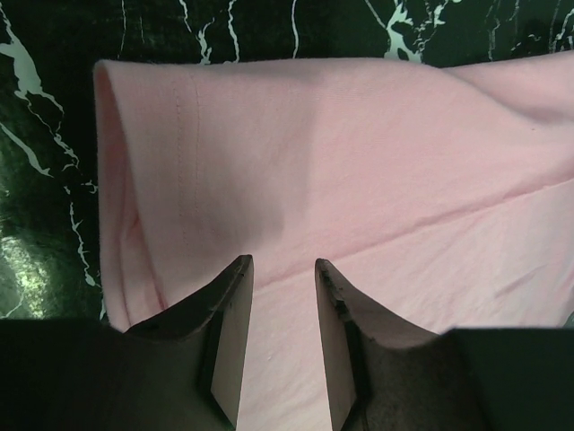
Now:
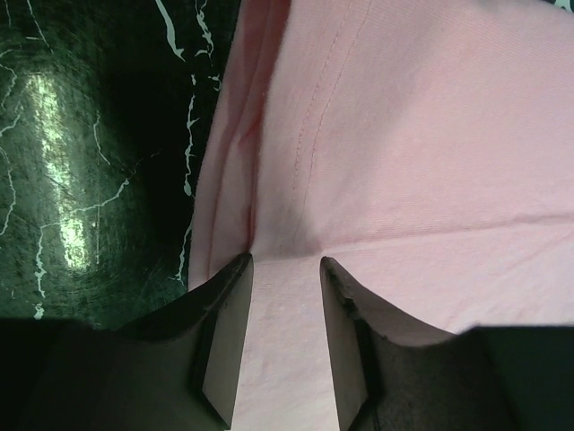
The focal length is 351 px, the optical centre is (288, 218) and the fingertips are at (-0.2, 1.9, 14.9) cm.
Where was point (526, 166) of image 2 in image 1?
[411, 180]
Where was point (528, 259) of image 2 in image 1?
[443, 250]
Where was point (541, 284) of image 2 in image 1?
[463, 267]
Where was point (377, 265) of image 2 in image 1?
[298, 294]
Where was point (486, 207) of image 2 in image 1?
[387, 222]
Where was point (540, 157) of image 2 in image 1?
[421, 169]
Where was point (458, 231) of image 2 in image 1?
[366, 248]
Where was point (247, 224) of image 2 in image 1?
[158, 297]
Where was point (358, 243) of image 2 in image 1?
[271, 284]
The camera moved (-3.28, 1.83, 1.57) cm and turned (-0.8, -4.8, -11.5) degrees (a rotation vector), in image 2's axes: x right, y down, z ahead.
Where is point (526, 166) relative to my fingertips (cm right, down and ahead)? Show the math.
Same point in image 1: (411, 180)
Lens distortion: small
Without the rotation = (411, 180) rotated by (0.8, 4.8, 11.5) degrees = (451, 203)
Disparity in x = 451 - 526 = -75 px
Pixels from centre = 451 - 288 = 163 px
Depth = (focal length * move right - pixels from centre * move ahead) / disparity = (351 * (-3.28) - 163 * 1.57) / (-75) = (-1151.28 - 255.91) / (-75) = -1407.19 / (-75) = 18.8 cm
Right of the camera ~ 13.0 cm
Down from the camera ~ -2.8 cm
Offset = (right, down, depth) - fingertips = (13.0, -2.8, 18.8) - (-0.2, 1.9, 14.9) = (13.2, -4.7, 3.9) cm
Between the fingers? no
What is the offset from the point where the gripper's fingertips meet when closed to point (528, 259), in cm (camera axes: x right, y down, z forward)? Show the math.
Same point in image 1: (443, 250)
Lens distortion: small
Without the rotation = (443, 250) rotated by (0.8, 4.8, 11.5) degrees = (469, 281)
Disparity in x = 469 - 528 = -59 px
Pixels from centre = 469 - 288 = 181 px
Depth = (focal length * move right - pixels from centre * move ahead) / disparity = (351 * (-3.28) - 181 * 1.57) / (-59) = (-1151.28 - 284.17) / (-59) = -1435.45 / (-59) = 24.3 cm
Right of the camera ~ 16.9 cm
Down from the camera ~ 2.8 cm
Offset = (right, down, depth) - fingertips = (16.9, 2.8, 24.3) - (-0.2, 1.9, 14.9) = (17.1, 0.9, 9.4) cm
Between the fingers? no
